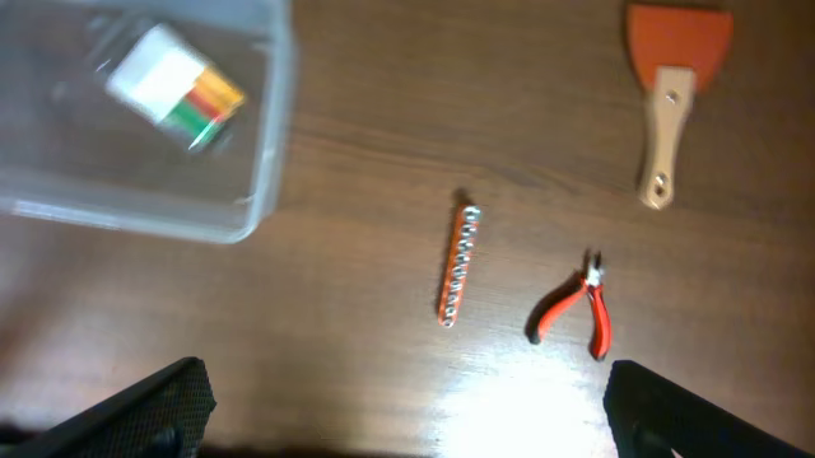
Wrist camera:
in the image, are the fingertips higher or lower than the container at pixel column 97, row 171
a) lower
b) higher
a) lower
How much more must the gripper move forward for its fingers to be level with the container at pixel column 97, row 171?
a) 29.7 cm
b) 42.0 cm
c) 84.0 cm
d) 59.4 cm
a) 29.7 cm
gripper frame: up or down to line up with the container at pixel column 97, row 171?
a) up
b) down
b) down
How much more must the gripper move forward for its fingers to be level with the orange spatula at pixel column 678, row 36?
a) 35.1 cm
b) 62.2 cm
a) 35.1 cm
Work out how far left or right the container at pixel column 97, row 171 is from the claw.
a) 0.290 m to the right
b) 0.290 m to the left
b) 0.290 m to the left
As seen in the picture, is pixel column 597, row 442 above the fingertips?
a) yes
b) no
b) no
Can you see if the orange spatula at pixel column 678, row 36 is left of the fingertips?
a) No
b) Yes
a) No
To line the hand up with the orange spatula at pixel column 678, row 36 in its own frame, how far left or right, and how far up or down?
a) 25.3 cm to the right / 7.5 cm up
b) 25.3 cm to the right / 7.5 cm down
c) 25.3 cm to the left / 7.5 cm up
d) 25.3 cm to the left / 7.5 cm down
a) 25.3 cm to the right / 7.5 cm up
